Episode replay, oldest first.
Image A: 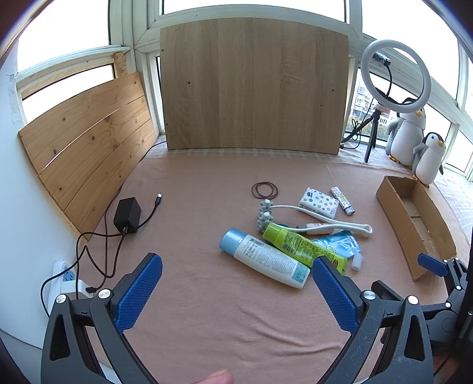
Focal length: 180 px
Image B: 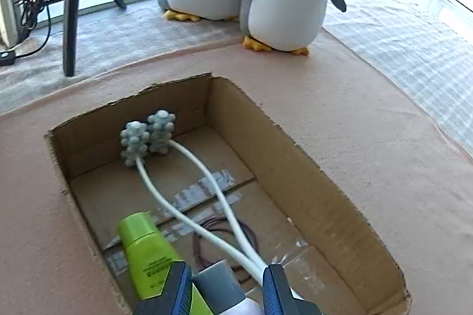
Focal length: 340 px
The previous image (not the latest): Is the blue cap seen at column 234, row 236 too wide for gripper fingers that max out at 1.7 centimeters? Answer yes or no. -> Yes
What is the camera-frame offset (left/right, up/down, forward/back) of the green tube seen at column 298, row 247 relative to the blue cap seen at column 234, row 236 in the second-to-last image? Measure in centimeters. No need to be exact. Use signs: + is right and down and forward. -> 10, 2, -1
